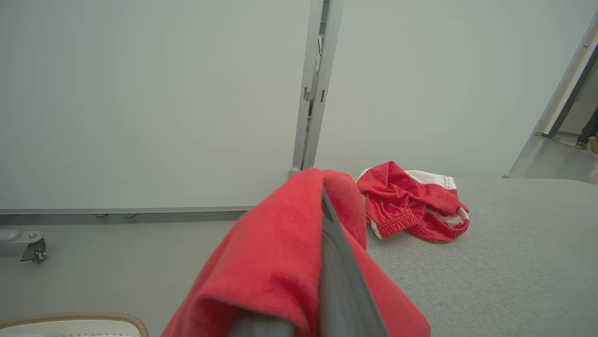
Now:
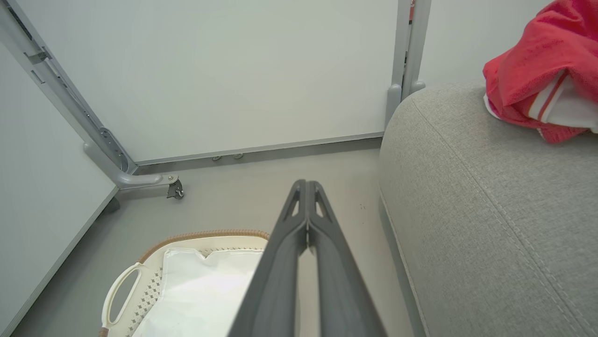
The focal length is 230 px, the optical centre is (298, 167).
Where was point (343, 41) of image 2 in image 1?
[252, 127]
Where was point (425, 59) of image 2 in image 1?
[318, 152]
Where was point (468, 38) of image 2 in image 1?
[348, 142]
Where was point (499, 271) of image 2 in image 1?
out of view
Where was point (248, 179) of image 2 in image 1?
[135, 244]
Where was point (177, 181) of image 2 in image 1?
[41, 241]
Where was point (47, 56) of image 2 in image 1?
out of view
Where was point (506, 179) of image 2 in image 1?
hidden
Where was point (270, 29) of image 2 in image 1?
[185, 104]
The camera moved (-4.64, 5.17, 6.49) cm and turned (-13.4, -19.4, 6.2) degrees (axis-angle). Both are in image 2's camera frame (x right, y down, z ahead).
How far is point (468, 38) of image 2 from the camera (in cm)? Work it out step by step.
Same point in image 1: (348, 142)
Lens distortion: too large to triangulate
Estimated depth: about 58.8 cm
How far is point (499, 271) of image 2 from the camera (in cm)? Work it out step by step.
Same point in image 1: out of view, so can't triangulate
Estimated depth: about 20.1 cm
